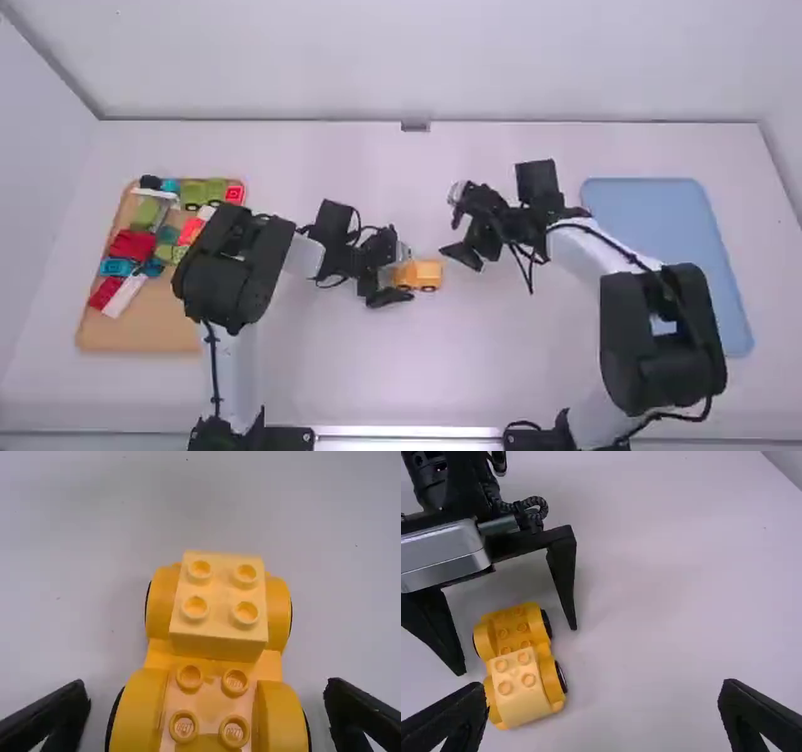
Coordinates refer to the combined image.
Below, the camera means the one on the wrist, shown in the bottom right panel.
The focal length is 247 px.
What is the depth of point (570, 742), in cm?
18.9
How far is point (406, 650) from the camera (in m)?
0.218
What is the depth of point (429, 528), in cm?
11.1
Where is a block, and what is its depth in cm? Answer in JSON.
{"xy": [517, 691], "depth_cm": 16.6}
